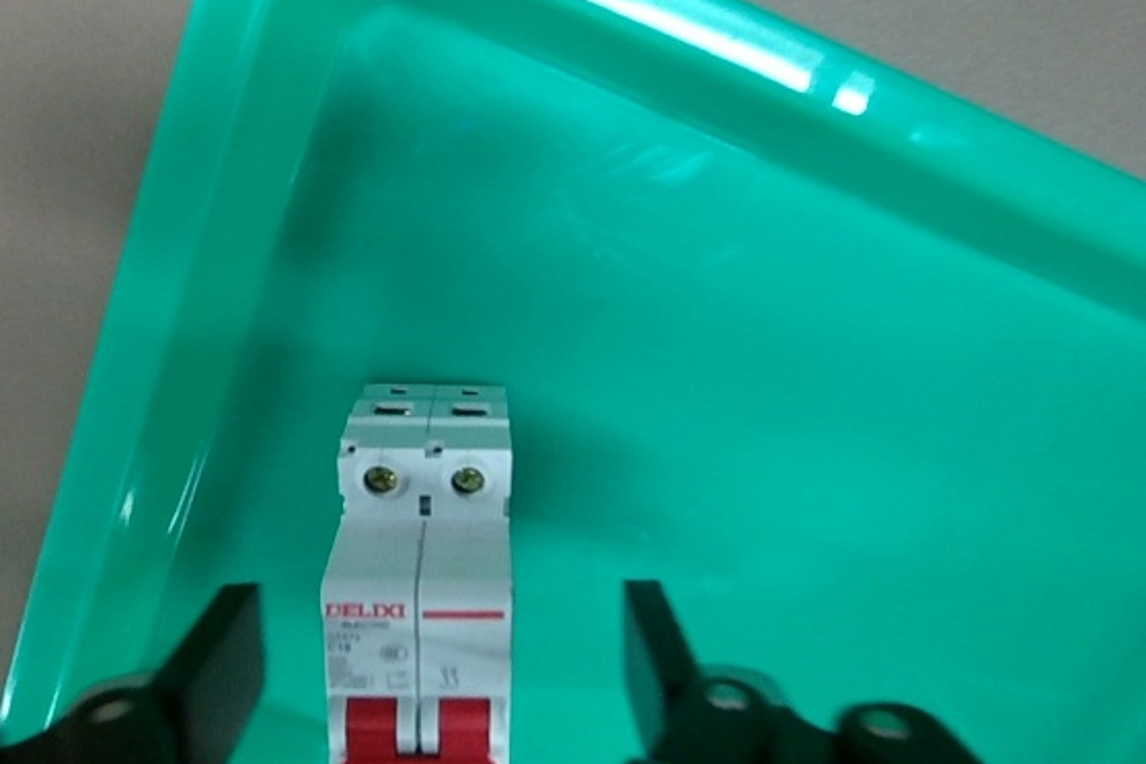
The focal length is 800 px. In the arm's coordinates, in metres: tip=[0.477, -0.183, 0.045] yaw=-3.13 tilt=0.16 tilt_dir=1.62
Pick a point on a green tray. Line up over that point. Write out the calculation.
Green tray: at (756, 399)
Where the gripper would land: (441, 610)
Error right in the image ≈ 0.078 m
Error up in the image ≈ 0.027 m
Image right, in the arm's axes = (cos(yaw), sin(yaw)) = (cos(-3.13), sin(-3.13)) = (-1.000, -0.012)
Image up, in the arm's axes = (-sin(yaw), cos(yaw)) = (0.012, -1.000)
Move = error right · image right + error up · image up = 0.078 · (-1.000, -0.012) + 0.027 · (0.012, -1.000) = (-0.078, -0.028) m
Goal = tip + move = (0.477, -0.183) + (-0.078, -0.028) = (0.399, -0.211) m
Distance to move = √((-0.078)² + (-0.028)²) = 0.083 m
Lined up already (within 0.02 m)? 0.083 ≥ 0.02, so no
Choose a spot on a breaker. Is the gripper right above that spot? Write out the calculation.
Breaker: at (424, 606)
Where the gripper would land: (441, 610)
Error right in the image ≈ -0.002 m
Error up in the image ≈ 0.013 m
Image right, in the arm's axes = (cos(yaw), sin(yaw)) = (cos(-3.13), sin(-3.13)) = (-1.000, -0.012)
Image up, in the arm's axes = (-sin(yaw), cos(yaw)) = (0.012, -1.000)
Move = error right · image right + error up · image up = -0.002 · (-1.000, -0.012) + 0.013 · (0.012, -1.000) = (0.002, -0.013) m
Goal = tip + move = (0.477, -0.183) + (0.002, -0.013) = (0.479, -0.196) m
Distance to move = √(0.002² + (-0.013)²) = 0.013 m
Lined up (within 0.02 m)? 0.013 < 0.02, so yes
